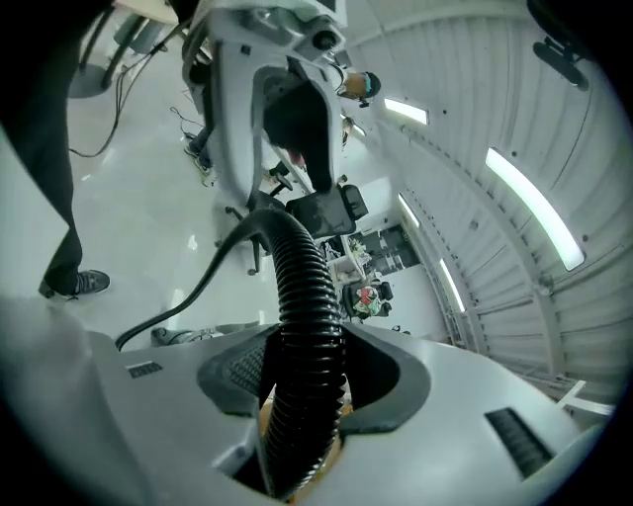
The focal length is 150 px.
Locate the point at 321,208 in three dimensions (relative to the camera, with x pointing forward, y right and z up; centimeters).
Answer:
(138.0, 8.7, 41.1)

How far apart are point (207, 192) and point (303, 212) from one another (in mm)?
929

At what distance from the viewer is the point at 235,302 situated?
3.648 feet

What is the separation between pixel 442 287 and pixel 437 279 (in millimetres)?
319

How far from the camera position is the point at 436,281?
3.955 m

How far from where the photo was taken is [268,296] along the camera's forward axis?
1.491 meters

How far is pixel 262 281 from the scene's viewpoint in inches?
58.79

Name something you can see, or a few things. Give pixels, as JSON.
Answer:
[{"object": "hose", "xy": [307, 325]}]

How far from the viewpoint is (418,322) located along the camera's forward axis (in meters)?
3.959

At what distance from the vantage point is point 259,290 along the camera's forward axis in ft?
4.631

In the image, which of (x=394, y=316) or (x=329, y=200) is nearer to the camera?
(x=329, y=200)

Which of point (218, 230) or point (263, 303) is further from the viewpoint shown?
point (263, 303)

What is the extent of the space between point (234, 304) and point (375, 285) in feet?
7.895

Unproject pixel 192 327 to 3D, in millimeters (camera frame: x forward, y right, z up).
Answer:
(729, -749, -474)

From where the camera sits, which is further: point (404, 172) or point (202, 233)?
point (404, 172)

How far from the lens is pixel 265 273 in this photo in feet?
5.197

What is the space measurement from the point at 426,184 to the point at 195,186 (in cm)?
427.7

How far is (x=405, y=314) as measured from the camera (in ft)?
14.067
